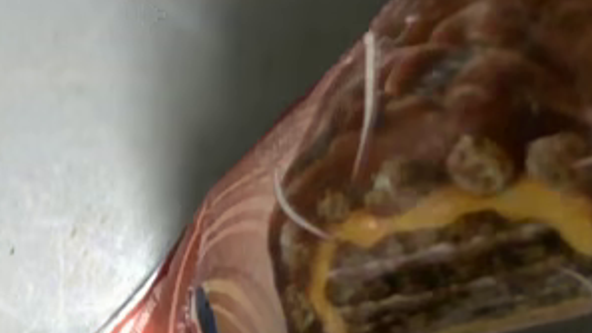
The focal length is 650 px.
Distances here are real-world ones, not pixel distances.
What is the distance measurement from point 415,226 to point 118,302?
53 mm

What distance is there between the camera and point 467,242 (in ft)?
0.233

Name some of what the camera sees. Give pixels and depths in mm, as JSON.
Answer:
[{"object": "red-brown snack packet", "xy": [561, 76], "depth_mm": 69}]

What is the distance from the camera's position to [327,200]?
75 millimetres

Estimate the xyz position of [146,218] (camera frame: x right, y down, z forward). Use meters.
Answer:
(-0.023, 0.008, 0.098)

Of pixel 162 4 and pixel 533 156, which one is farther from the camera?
pixel 162 4

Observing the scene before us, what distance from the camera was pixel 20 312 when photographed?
104mm

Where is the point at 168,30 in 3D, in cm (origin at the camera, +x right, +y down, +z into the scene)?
(-1.9, -2.0, 9.2)

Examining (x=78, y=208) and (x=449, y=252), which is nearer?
(x=449, y=252)

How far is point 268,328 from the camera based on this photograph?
77 millimetres

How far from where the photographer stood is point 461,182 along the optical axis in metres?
0.069

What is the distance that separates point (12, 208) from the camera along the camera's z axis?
100 mm

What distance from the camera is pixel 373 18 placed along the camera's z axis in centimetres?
8.8

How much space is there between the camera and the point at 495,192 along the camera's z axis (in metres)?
0.069

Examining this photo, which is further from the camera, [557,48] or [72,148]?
[72,148]

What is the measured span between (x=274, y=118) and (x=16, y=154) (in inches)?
1.63
